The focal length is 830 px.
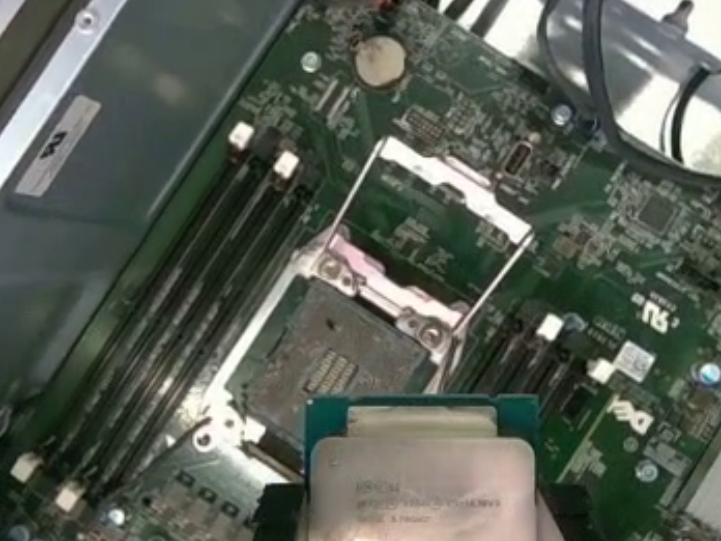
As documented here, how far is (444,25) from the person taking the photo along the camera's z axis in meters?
0.320

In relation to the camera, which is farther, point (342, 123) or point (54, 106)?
point (342, 123)

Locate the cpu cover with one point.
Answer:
(458,187)

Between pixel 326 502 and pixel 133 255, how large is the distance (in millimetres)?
192

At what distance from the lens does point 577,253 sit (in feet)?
1.045

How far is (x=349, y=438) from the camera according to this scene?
162mm

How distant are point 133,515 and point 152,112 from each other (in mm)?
160

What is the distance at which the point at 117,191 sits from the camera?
10.75 inches

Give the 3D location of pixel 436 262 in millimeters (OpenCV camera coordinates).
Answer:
(29, -4, 320)

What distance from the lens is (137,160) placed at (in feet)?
0.896

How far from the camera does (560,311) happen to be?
1.046 ft

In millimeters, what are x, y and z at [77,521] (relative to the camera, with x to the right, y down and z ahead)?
(-109, 96, 326)

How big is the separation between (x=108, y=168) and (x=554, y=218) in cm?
16.7

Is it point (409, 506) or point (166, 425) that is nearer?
point (409, 506)

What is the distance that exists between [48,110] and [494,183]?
18.7cm

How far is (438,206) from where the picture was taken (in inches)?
12.61

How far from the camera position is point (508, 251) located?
31.9cm
